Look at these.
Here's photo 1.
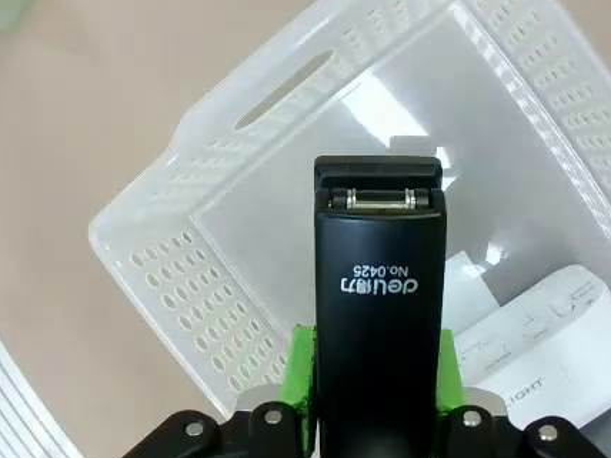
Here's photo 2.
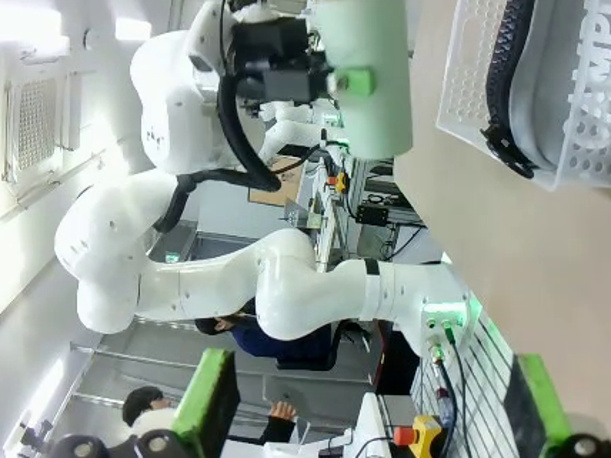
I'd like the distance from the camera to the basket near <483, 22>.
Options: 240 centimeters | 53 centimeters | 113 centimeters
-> 53 centimeters
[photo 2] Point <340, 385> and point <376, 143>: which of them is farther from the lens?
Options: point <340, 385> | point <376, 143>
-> point <340, 385>
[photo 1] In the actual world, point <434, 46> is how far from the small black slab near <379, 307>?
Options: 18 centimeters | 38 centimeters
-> 18 centimeters
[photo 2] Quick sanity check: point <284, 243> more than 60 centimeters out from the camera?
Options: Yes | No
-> Yes
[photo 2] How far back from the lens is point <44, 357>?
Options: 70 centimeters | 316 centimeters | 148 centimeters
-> 316 centimeters
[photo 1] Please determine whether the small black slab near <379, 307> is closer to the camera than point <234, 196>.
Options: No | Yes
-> Yes
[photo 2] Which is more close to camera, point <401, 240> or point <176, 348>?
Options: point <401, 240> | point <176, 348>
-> point <401, 240>
